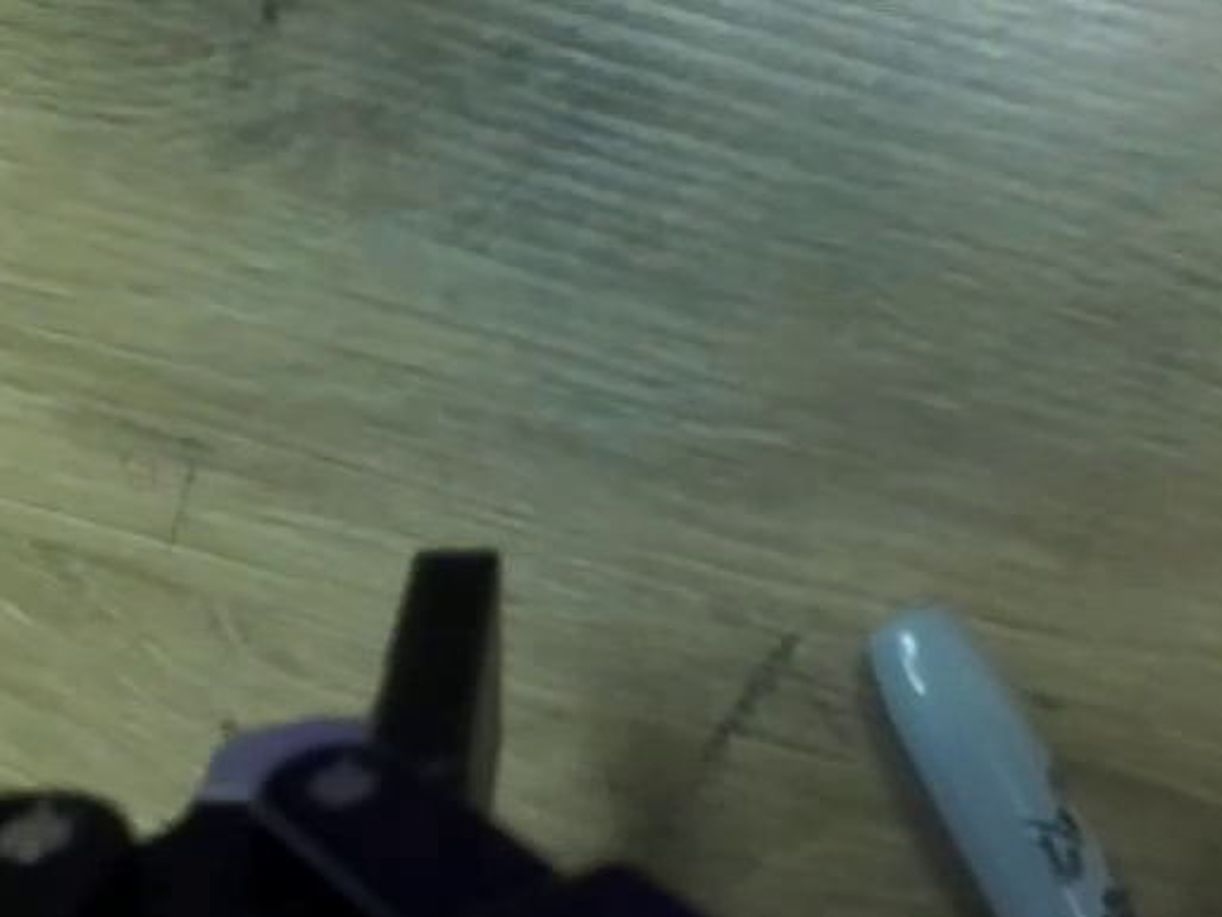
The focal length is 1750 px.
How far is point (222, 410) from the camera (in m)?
0.247
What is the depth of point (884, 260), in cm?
23.4
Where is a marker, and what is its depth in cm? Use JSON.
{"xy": [965, 739], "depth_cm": 21.7}
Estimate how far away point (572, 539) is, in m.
0.240
